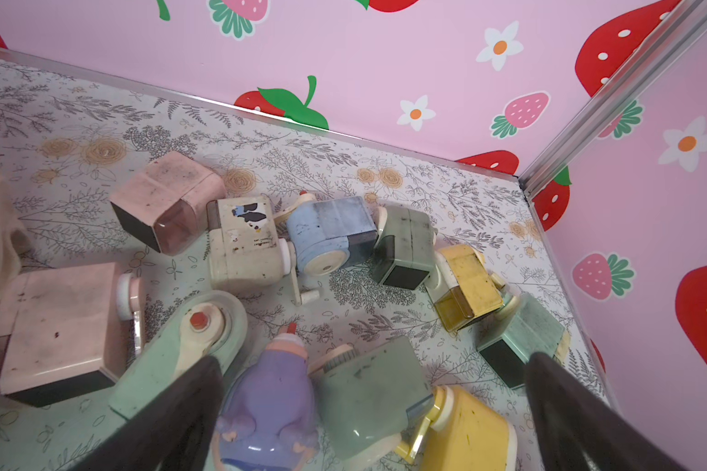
Estimate the vertical offset, in the gripper's frame, from the end-effector axis to the purple sharpener seen at <265, 405>. I need it in centimetres. Answer in a sentence.
Answer:
In the end effector frame, the vertical misalignment between the approach axis and the purple sharpener seen at <265, 405> is 11.1 centimeters down.
Is the purple sharpener seen at <265, 405> on the left or right of the gripper as seen in the photo? Answer in a sentence.
Answer:
To grasp the purple sharpener seen at <265, 405>, the jaws have to slide left.
how much further does the gripper need to advance to be level with the purple sharpener seen at <265, 405>
I need it in centimetres. Answer in a sentence.
Answer:
In the pointing direction, the distance still to close between the jaws and the purple sharpener seen at <265, 405> is 5.9 centimeters.
